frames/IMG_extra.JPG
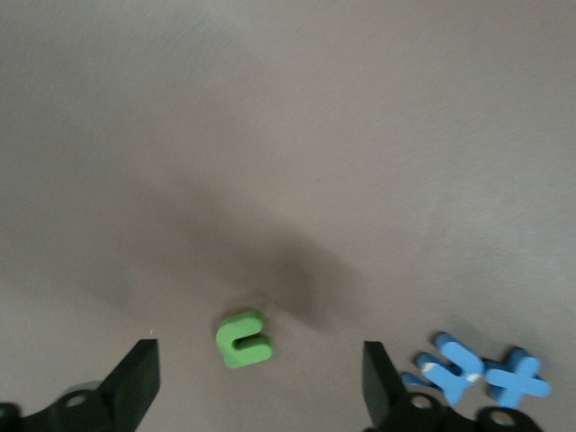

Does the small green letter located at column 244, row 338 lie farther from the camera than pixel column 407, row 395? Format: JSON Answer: {"estimate": true}
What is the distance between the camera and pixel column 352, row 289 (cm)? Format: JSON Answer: {"estimate_cm": 17.8}
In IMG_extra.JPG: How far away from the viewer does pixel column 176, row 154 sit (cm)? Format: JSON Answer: {"estimate_cm": 16.9}
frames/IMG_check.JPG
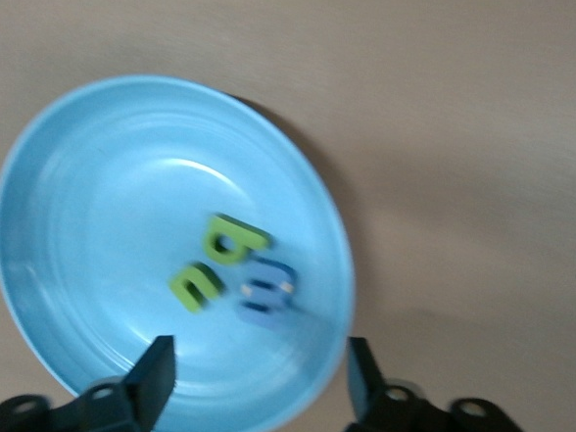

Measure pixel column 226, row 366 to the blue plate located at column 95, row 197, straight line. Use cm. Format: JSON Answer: {"estimate_cm": 12.1}
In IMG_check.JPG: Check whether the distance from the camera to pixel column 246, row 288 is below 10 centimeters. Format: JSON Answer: {"estimate": false}
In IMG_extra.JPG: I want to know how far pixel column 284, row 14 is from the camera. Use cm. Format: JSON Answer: {"estimate_cm": 15.5}
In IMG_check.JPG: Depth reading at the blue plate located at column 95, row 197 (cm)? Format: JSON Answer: {"estimate_cm": 21.1}
